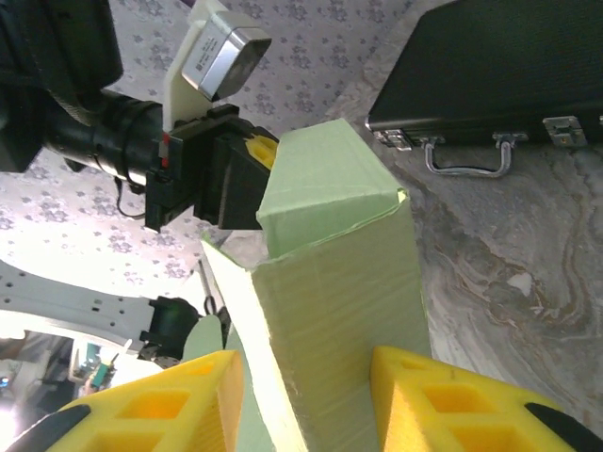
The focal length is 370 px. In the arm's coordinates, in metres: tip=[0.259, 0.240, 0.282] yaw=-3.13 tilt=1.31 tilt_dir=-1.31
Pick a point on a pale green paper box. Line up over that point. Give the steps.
Pale green paper box: pixel (335, 292)
Spot straight below the gripper: (306, 365)
Gap right in the picture ≈ 0.020 m
Gap up in the picture ≈ 0.007 m
Picture right, in the arm's axes = (cos(yaw), sin(yaw)) = (cos(-3.13), sin(-3.13)) = (-1.000, -0.012)
Picture up, in the arm's axes = (-sin(yaw), cos(yaw)) = (0.012, -1.000)
Move = gap right × picture right + gap up × picture up = 0.020 × (-1.000, -0.012) + 0.007 × (0.012, -1.000) = (-0.020, -0.007) m
New position = tip + move = (0.259, 0.240) + (-0.020, -0.007) = (0.239, 0.233) m
Length of the move = √((-0.020)² + (-0.007)²) = 0.021 m
Lined up before the move (within 0.02 m)? 0.021 ≥ 0.02, so no
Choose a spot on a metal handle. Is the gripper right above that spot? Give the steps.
Metal handle: pixel (472, 171)
Spot straight below the gripper: (306, 365)
Gap right in the picture ≈ 0.034 m
Gap up in the picture ≈ 0.286 m
Picture right, in the arm's axes = (cos(yaw), sin(yaw)) = (cos(-3.13), sin(-3.13)) = (-1.000, -0.012)
Picture up, in the arm's axes = (-sin(yaw), cos(yaw)) = (0.012, -1.000)
Move = gap right × picture right + gap up × picture up = 0.034 × (-1.000, -0.012) + 0.286 × (0.012, -1.000) = (-0.031, -0.286) m
New position = tip + move = (0.259, 0.240) + (-0.031, -0.286) = (0.228, -0.046) m
Length of the move = √((-0.031)² + (-0.286)²) = 0.288 m
Lined up (within 0.02 m)? 0.288 ≥ 0.02, so no
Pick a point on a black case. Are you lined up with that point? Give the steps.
Black case: pixel (486, 68)
Spot straight below the gripper: (306, 365)
Gap right in the picture ≈ 0.099 m
Gap up in the picture ≈ 0.351 m
Picture right, in the arm's axes = (cos(yaw), sin(yaw)) = (cos(-3.13), sin(-3.13)) = (-1.000, -0.012)
Picture up, in the arm's axes = (-sin(yaw), cos(yaw)) = (0.012, -1.000)
Move = gap right × picture right + gap up × picture up = 0.099 × (-1.000, -0.012) + 0.351 × (0.012, -1.000) = (-0.095, -0.352) m
New position = tip + move = (0.259, 0.240) + (-0.095, -0.352) = (0.164, -0.112) m
Length of the move = √((-0.095)² + (-0.352)²) = 0.365 m
Lined up (within 0.02 m)? 0.365 ≥ 0.02, so no
